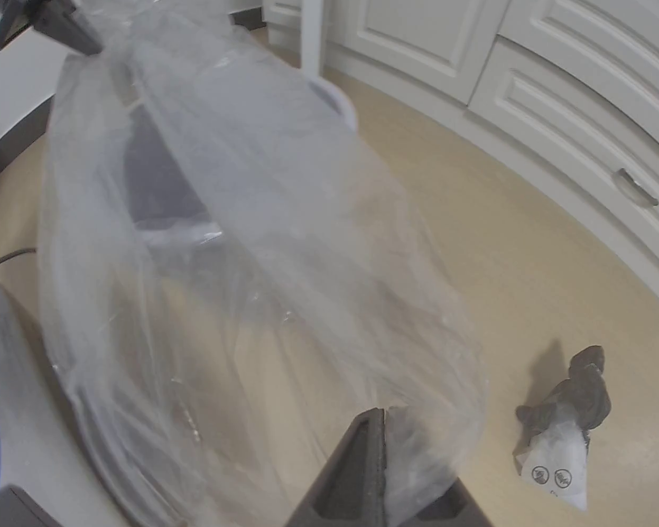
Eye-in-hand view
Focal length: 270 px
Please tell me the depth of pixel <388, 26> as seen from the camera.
52.3 centimetres.
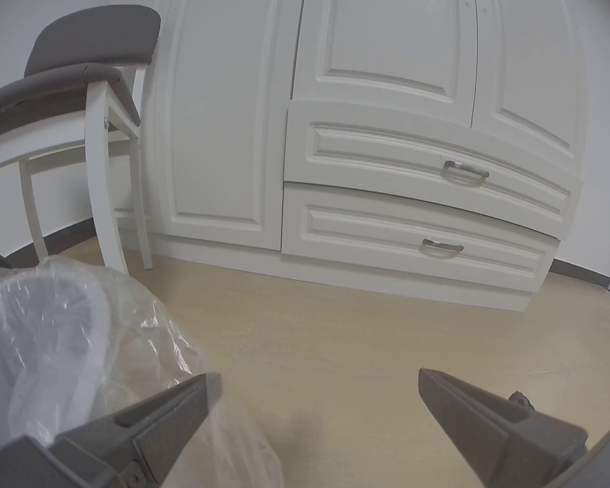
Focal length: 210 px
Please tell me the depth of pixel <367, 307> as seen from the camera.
49.3 centimetres.
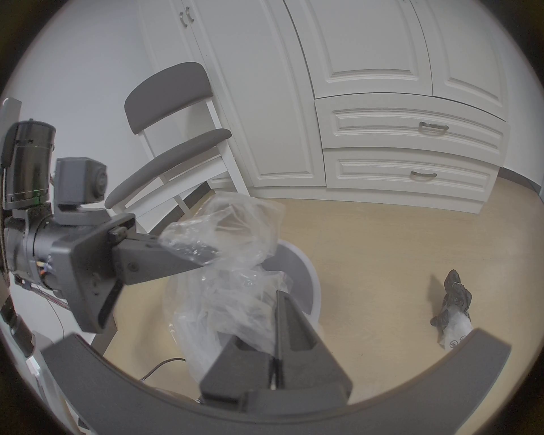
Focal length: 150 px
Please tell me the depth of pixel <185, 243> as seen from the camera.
9.4 centimetres.
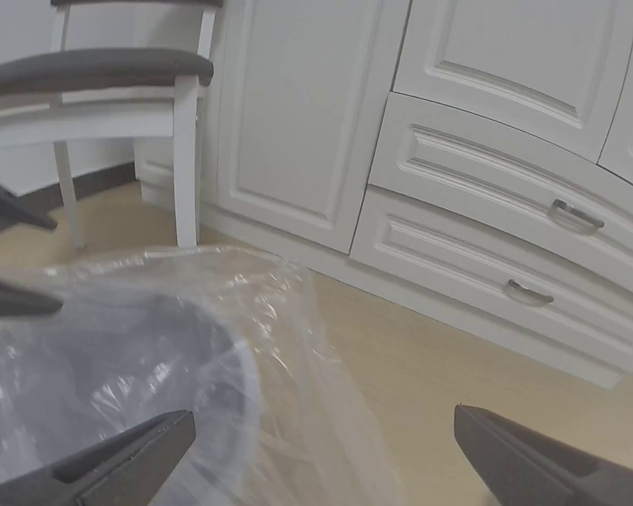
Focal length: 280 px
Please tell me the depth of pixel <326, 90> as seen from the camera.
52.6 centimetres.
